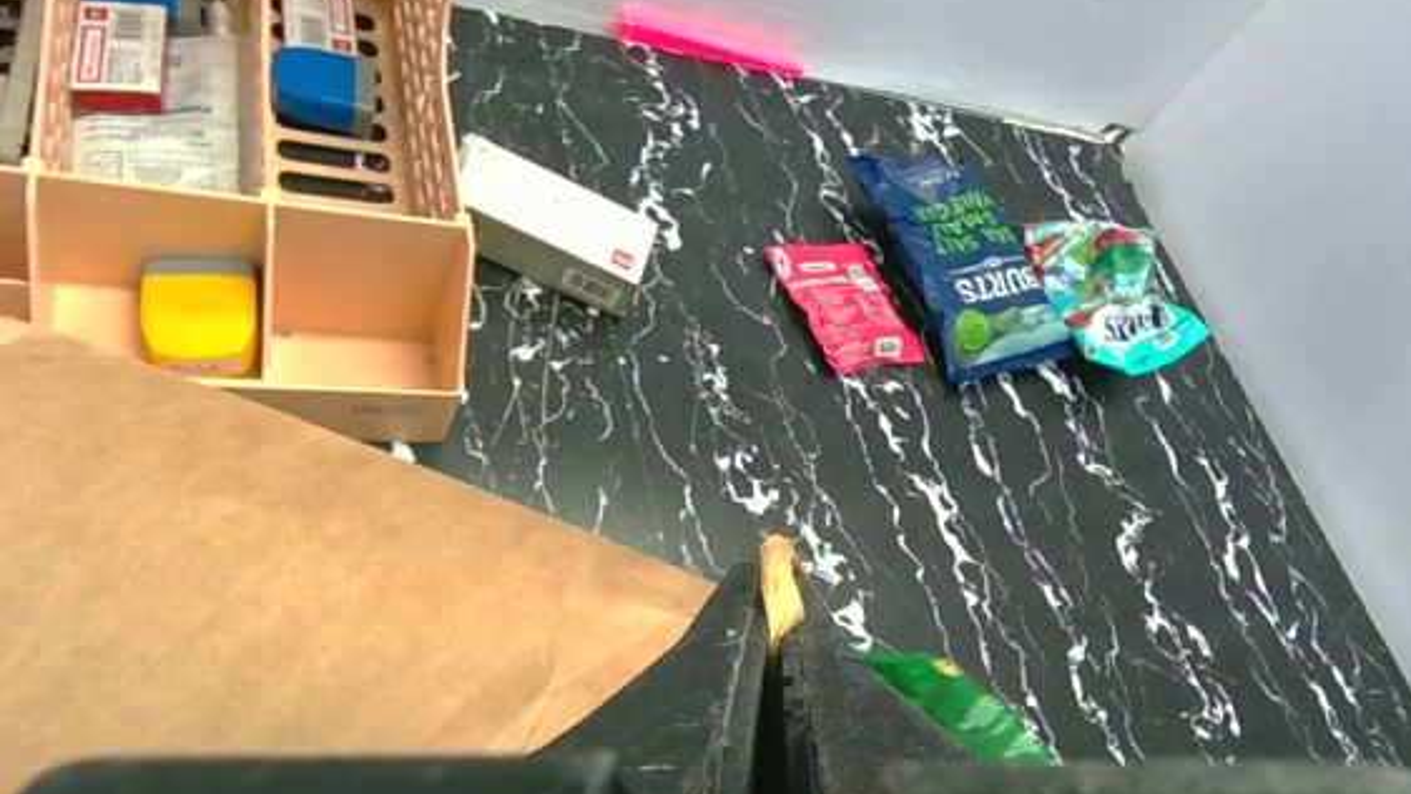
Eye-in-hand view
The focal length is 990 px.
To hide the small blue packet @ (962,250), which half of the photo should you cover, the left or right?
Right.

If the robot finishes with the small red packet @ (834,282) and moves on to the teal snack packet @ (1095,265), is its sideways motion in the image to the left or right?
Right.

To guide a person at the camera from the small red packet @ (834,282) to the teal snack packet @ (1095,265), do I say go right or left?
Right.

